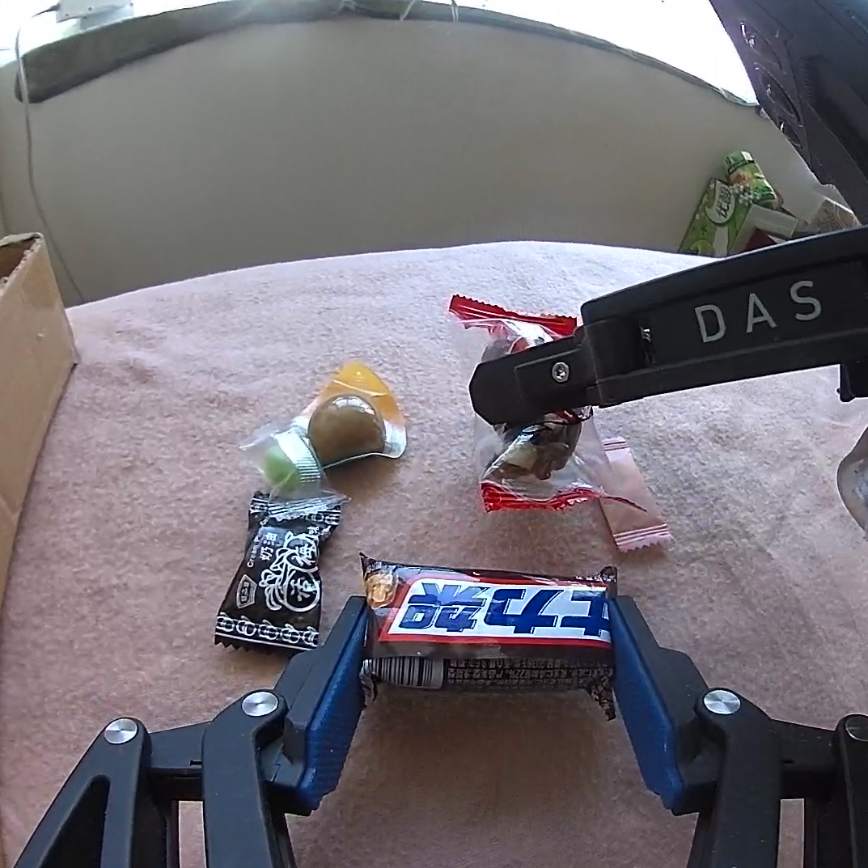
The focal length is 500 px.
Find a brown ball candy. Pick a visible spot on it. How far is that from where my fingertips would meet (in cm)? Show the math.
Where the fingertips would meet: at (490, 607), depth ≈ 13.1 cm
Brown ball candy: at (345, 428), depth ≈ 15.5 cm
Forward = object depth − fingertip depth = 15.5 − 13.1 = 2.4 cm
Right of the fingertips ≈ -4.6 cm
Down from the fingertips ≈ -5.1 cm
Straight-line distance = √(forward² + right² + down²) = √(2.4² + (-4.6)² + (-5.1)²) = 7.3 cm
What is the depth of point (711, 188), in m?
0.79
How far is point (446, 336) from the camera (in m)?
0.22
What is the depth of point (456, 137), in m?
0.57
